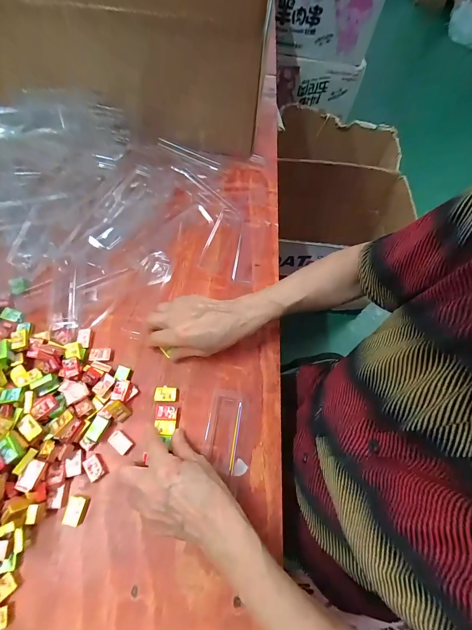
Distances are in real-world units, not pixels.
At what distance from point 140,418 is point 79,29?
0.56 meters

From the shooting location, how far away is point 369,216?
1.17 metres

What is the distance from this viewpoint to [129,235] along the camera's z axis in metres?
0.44

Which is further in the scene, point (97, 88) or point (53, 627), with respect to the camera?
point (97, 88)

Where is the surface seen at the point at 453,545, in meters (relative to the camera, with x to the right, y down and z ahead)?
(0.144, 0.152, 0.193)

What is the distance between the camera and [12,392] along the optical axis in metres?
0.33

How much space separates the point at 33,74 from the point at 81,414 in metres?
0.59

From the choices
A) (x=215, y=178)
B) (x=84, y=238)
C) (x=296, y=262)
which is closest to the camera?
(x=84, y=238)

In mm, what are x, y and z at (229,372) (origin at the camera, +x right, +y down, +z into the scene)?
(-9, 77, 387)

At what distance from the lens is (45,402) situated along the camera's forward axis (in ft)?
1.08

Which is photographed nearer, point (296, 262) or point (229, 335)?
point (229, 335)

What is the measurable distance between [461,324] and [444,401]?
60mm

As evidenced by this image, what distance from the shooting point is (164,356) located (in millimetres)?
387

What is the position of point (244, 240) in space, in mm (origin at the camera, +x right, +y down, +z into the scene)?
(13, -122, 481)

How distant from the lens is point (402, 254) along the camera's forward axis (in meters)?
0.30

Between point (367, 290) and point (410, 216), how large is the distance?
3.532ft

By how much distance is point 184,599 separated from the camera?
28.4 cm

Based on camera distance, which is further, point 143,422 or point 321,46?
point 321,46

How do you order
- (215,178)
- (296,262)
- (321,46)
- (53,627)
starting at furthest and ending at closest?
(321,46)
(296,262)
(215,178)
(53,627)

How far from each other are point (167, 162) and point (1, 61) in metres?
0.32

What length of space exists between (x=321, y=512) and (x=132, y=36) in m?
0.69

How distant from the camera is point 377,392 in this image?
28.0 cm

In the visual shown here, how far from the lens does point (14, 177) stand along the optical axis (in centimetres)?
43.6
